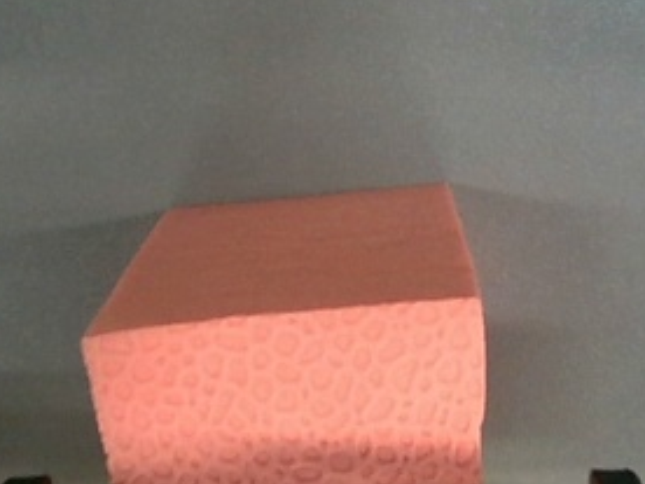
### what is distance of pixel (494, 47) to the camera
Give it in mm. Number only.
177

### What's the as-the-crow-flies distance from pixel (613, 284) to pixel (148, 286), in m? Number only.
0.100

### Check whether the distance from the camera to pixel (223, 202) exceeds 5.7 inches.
yes

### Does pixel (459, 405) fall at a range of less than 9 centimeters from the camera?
no

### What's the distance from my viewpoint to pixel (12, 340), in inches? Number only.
8.1

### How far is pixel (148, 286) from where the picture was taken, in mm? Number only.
151

